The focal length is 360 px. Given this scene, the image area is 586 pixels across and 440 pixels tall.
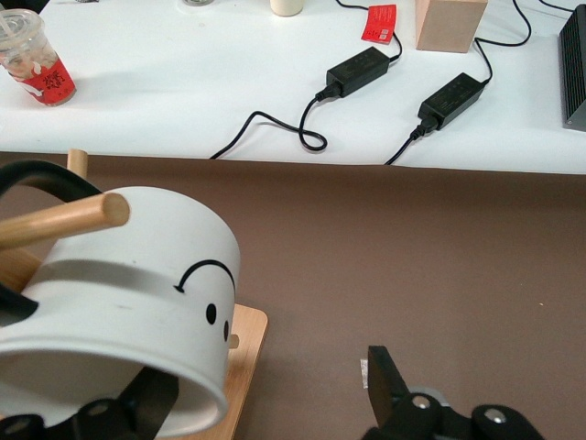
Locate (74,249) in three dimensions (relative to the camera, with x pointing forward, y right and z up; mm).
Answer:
(138, -87, -10)

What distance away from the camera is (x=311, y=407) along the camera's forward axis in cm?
36.5

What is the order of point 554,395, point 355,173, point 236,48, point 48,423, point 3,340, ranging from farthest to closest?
1. point 236,48
2. point 355,173
3. point 554,395
4. point 48,423
5. point 3,340

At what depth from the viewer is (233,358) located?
1.250 ft

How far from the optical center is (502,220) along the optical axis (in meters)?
0.47

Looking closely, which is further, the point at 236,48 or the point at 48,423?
the point at 236,48

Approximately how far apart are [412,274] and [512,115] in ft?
1.13

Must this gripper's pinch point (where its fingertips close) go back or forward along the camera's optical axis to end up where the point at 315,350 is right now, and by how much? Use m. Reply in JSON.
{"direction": "forward", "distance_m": 0.229}

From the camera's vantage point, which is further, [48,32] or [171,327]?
[48,32]

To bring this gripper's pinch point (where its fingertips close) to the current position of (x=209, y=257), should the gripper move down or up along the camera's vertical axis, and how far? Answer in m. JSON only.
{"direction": "up", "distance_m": 0.047}

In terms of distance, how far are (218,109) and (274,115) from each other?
9.5 cm

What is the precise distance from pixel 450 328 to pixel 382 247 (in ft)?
0.40

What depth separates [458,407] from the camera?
36.2 cm

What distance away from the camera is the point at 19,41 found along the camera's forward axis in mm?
515

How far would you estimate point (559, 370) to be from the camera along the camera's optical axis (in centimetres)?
37.7

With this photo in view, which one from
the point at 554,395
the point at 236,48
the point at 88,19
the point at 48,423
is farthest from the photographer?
the point at 88,19

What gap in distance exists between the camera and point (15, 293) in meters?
0.12

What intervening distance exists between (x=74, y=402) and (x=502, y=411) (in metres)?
0.17

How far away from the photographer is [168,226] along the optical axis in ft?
0.51

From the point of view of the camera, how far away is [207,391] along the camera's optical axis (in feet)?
0.43

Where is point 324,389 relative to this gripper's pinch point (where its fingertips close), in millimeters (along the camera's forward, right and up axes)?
(209, 41, -112)

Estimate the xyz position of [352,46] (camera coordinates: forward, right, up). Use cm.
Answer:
(66.4, 10.6, 33.5)

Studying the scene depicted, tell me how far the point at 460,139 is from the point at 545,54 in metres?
0.28

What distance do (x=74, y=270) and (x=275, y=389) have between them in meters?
0.30

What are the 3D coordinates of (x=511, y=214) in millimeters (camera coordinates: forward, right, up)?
(471, 288, 14)

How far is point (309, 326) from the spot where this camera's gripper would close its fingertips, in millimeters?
249

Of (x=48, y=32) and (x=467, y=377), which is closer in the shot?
(x=467, y=377)
